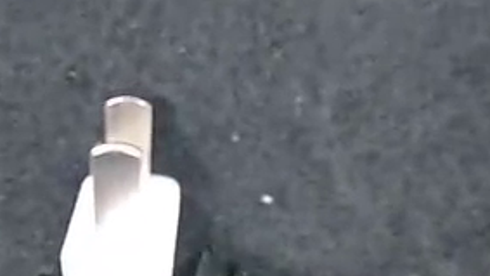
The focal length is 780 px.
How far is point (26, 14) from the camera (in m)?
0.11
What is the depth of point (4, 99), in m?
0.12
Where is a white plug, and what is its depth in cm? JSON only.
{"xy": [118, 242], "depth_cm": 11.4}
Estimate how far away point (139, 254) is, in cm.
11.4
